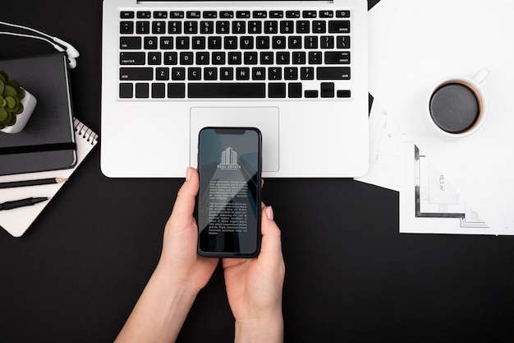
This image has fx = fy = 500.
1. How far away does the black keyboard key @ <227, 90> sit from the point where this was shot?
about 59.2 cm
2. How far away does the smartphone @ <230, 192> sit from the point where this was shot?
about 57.0 cm
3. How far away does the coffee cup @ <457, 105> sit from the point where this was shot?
about 59.2 cm
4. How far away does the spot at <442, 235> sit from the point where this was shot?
about 62.0 cm
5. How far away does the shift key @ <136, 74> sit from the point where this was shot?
about 59.2 cm
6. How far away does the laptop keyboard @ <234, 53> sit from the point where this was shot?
about 59.4 cm
